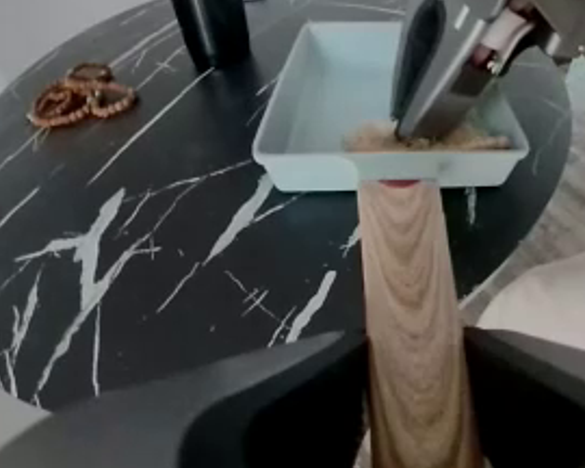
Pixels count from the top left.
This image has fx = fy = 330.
> From this vantage point, how far off is the pan located at (x=326, y=102)?
Around 26.1 cm
> closer one? the surface at (x=300, y=74) / the surface at (x=451, y=50)
The surface at (x=451, y=50)
> From the camera's point of view, which is nearer: the surface at (x=133, y=328) or the surface at (x=291, y=92)?
The surface at (x=133, y=328)
> How far is it from the surface at (x=133, y=328) over to the pan located at (x=326, y=102)?
Around 20.9 cm
> How far is the surface at (x=200, y=107) to the surface at (x=300, y=74)?
Around 9.7 cm
